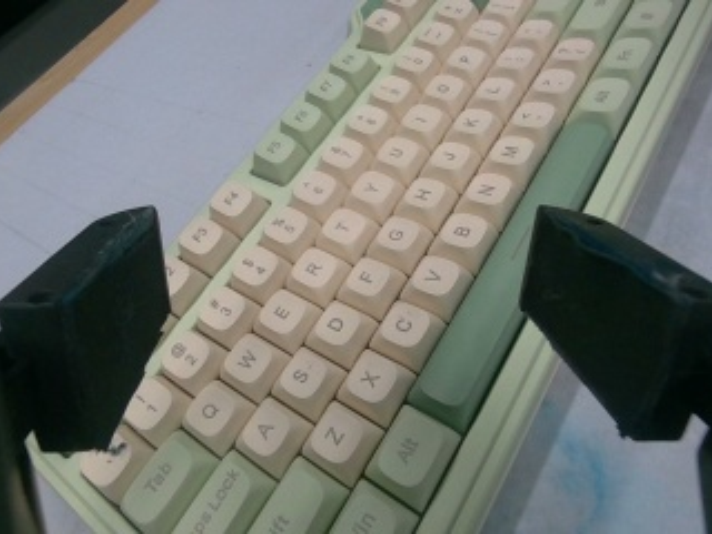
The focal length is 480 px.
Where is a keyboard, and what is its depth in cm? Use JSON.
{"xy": [339, 394], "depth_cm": 14.3}
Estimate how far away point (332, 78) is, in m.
0.209
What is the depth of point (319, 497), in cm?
12.5
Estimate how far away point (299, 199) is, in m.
0.179
